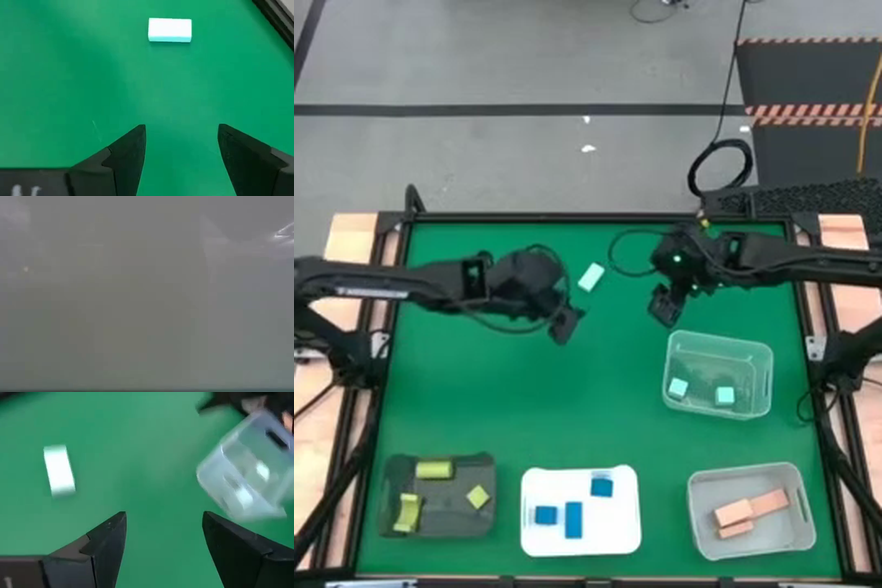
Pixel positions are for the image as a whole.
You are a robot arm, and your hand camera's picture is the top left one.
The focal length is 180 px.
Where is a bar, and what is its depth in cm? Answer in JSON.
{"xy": [170, 29], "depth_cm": 24.6}
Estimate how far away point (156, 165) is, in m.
0.230
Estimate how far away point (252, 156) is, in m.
0.071
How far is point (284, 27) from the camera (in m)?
0.258
